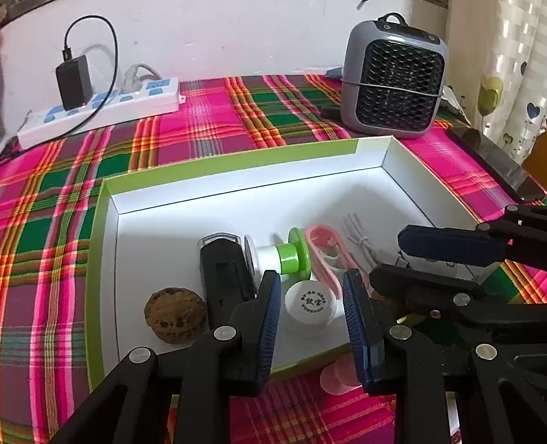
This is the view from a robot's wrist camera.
Prompt: Who's closer to the camera, the power strip @ (106, 112) or the grey fan heater @ (394, 81)? Answer in a sentence.
Response: Of the power strip @ (106, 112) and the grey fan heater @ (394, 81), the lower depth value goes to the grey fan heater.

Prompt: The small white jar @ (311, 303) further away than the pink case @ (324, 257)? (Y/N)
Response: N

Prompt: Estimate the camera's range to the walnut @ (176, 315). Answer in a sentence.
Response: The z-distance from the camera to the walnut @ (176, 315) is 12.6 cm.

Prompt: Which object, the pink disc @ (338, 377) or the black key fob @ (223, 275), has more distance to the camera? Answer in a sentence.
Response: Of the pink disc @ (338, 377) and the black key fob @ (223, 275), the camera is farther from the black key fob.

Prompt: Compared with the surface at (152, 92), is the surface at (253, 437) farther from the camera? (Y/N)
Response: N

